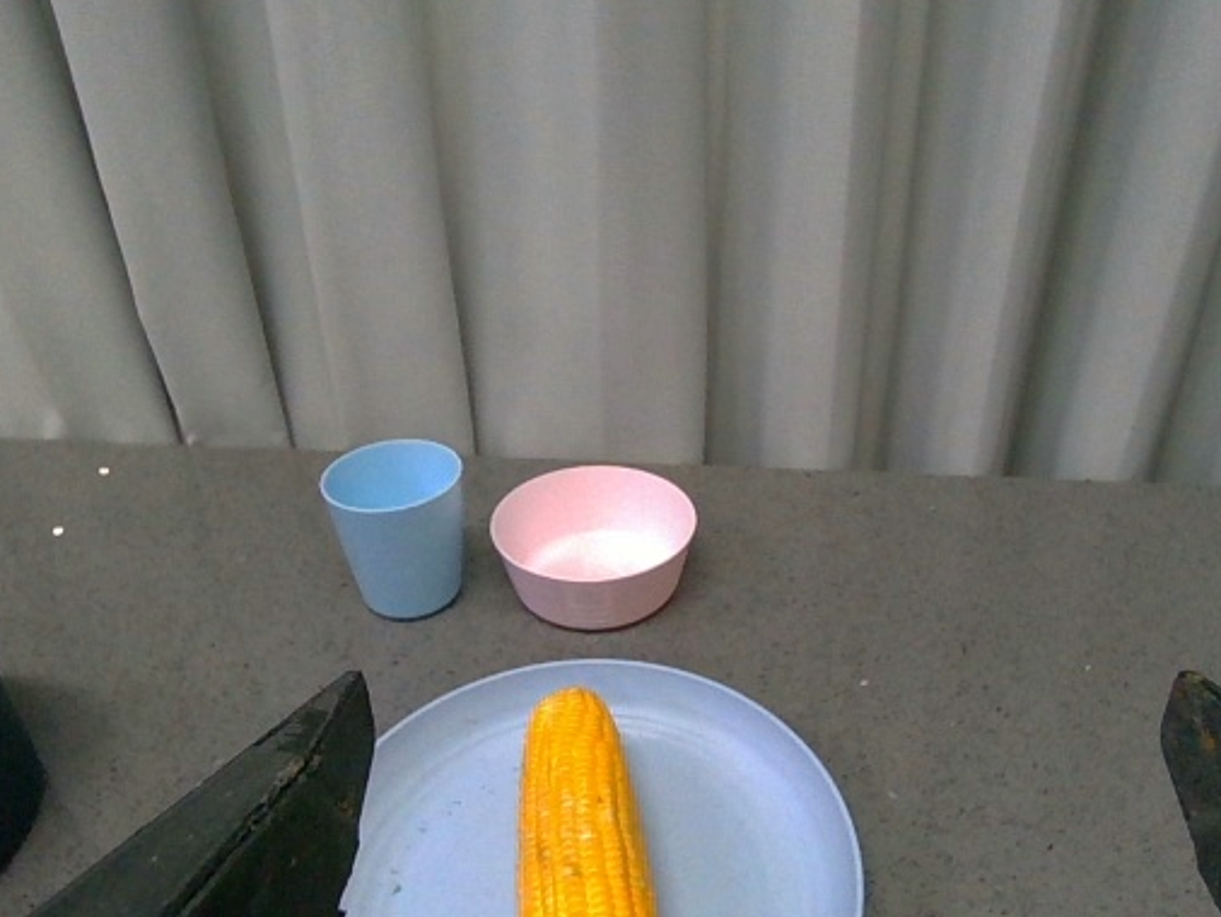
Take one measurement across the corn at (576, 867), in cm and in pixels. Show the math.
Actual size: about 4.8 cm
Edge pixels: (520, 867), (647, 867)
Apparent size = 647 - 520 = 127 px
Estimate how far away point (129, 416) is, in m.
0.725
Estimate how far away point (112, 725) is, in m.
0.486
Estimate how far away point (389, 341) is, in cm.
66.7
